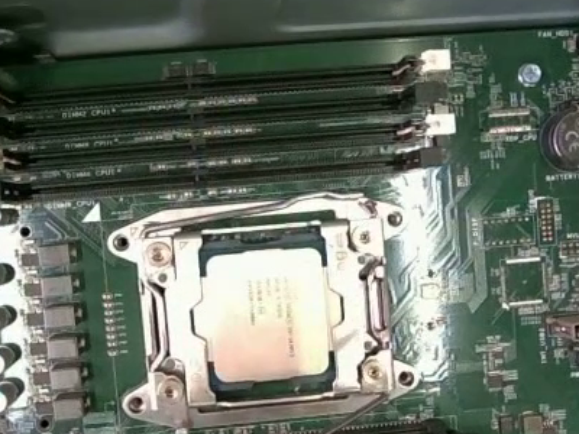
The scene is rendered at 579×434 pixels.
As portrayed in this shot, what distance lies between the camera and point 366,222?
197 mm

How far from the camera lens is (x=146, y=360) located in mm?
187

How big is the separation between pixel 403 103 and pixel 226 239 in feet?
0.245

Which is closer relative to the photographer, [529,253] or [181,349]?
[181,349]

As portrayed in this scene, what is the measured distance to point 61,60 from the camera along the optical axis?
0.190 m

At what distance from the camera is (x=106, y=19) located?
0.173m

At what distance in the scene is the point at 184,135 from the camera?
193 mm

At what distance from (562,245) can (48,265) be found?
0.178 m

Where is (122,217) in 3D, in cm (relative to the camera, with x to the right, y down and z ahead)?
(-5.7, 0.0, 19.1)

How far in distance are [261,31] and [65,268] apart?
10.2 cm

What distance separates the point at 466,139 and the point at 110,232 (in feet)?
0.418

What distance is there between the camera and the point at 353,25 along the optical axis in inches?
7.65

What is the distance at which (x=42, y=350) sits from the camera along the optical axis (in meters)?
0.185

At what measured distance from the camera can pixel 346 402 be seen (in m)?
0.198

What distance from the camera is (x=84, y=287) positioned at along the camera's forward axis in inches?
7.43

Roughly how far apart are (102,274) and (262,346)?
0.059 m

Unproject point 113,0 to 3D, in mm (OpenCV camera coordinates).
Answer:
(-50, -61, 160)

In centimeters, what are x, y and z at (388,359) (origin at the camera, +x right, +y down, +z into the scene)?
(3.4, 4.9, 19.8)
